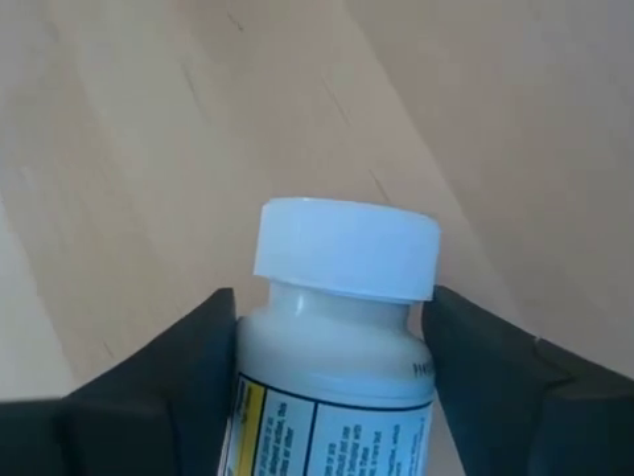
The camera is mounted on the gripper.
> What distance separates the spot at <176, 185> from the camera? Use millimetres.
141 millimetres
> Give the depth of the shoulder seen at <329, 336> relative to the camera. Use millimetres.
85 millimetres
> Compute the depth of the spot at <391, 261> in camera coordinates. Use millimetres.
87 millimetres
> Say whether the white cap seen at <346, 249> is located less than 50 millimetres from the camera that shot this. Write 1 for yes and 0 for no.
0
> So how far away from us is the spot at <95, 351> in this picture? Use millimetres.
140 millimetres
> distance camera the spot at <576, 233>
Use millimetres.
127 millimetres
